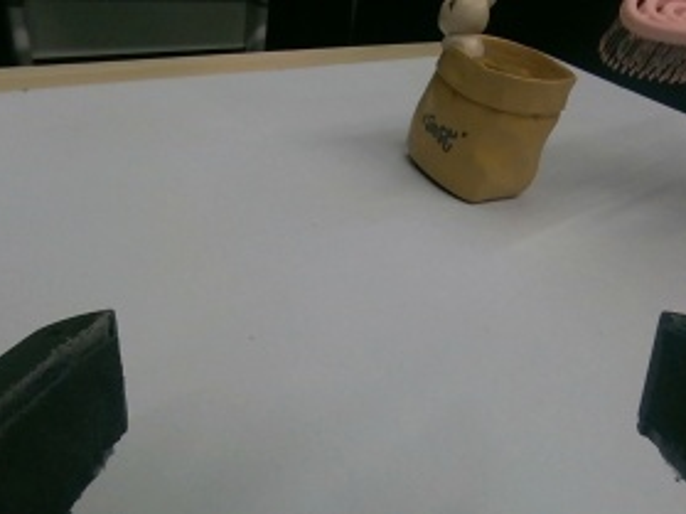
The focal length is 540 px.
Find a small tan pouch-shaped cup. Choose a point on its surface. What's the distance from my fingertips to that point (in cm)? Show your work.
Where the fingertips would meet: pixel (379, 330), depth: about 11.4 cm
Small tan pouch-shaped cup: pixel (495, 94), depth: about 28.3 cm
Forward = object depth - fingertip depth = 28.3 - 11.4 = 16.9 cm
Right of the fingertips: about 7.6 cm
Down from the fingertips: about -11.4 cm
Distance = sqrt(forward^2 + right^2 + down^2) = sqrt(16.9^2 + 7.6^2 + (-11.4)^2) = 21.8 cm
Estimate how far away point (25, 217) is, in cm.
24.3
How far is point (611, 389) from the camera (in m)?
0.226
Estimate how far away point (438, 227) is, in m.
0.301
